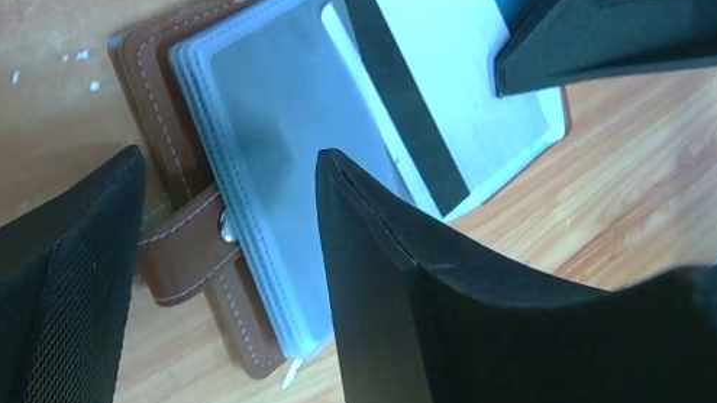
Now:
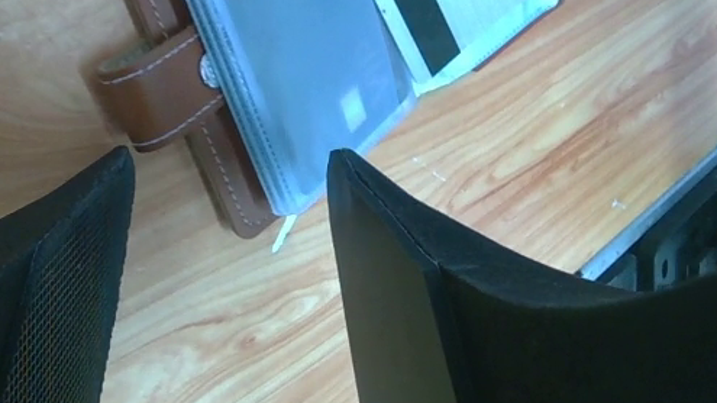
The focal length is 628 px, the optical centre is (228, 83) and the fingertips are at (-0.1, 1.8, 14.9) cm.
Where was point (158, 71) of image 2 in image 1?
[181, 232]
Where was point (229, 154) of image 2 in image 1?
[244, 301]
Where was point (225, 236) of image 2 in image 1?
[237, 376]
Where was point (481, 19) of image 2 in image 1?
[491, 163]
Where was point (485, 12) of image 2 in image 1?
[495, 157]
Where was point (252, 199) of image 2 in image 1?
[264, 341]
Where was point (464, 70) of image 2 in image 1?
[473, 206]
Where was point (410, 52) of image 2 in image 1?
[421, 195]
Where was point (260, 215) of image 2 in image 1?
[270, 355]
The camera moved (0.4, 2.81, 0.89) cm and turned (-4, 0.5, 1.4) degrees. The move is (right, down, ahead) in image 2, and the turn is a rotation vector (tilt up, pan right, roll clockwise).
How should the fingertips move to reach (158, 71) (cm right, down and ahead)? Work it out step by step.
Same point in image 1: (181, 232)
Lens distortion: small
With the camera's turn undone = (181, 232) rotated by (4, -0.5, -1.4) degrees = (179, 188)
Shift in y = 188 - 71 = 117 px
Pixels from centre = 188 - 83 = 105 px
Depth = (focal length * move down - pixels from centre * move ahead) / shift = (628 * 2.81 - 105 * 0.89) / 117 = (1764.68 - 93.45) / 117 = 1671.23 / 117 = 14.3 cm
Right of the camera = (x - centre x) * depth / focal length = (158 - 228) * 14.3 / 628 = -1.6 cm
Down from the camera = (y - centre y) * depth / focal length = (71 - 83) * 14.3 / 628 = -0.3 cm
Offset = (right, down, depth) - fingertips = (-1.6, -0.3, 14.3) - (-0.1, 1.8, 14.9) = (-1.5, -2.1, -0.6) cm
Would the fingertips close on that exact spot? no
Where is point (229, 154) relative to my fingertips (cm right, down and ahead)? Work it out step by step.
Same point in image 1: (244, 301)
Lens distortion: small
With the camera's turn undone = (244, 301) rotated by (4, -0.5, -1.4) degrees = (243, 253)
Shift in y = 253 - 154 = 99 px
Pixels from centre = 253 - 83 = 170 px
Depth = (focal length * move down - pixels from centre * move ahead) / shift = (628 * 2.81 - 170 * 0.89) / 99 = (1764.68 - 151.3) / 99 = 1613.38 / 99 = 16.3 cm
Right of the camera = (x - centre x) * depth / focal length = (229 - 228) * 16.3 / 628 = 0.0 cm
Down from the camera = (y - centre y) * depth / focal length = (154 - 83) * 16.3 / 628 = 1.8 cm
Offset = (right, down, depth) - fingertips = (0.0, 1.8, 16.3) - (-0.1, 1.8, 14.9) = (0.1, 0.0, 1.4) cm
Would the fingertips close on that exact spot? maybe
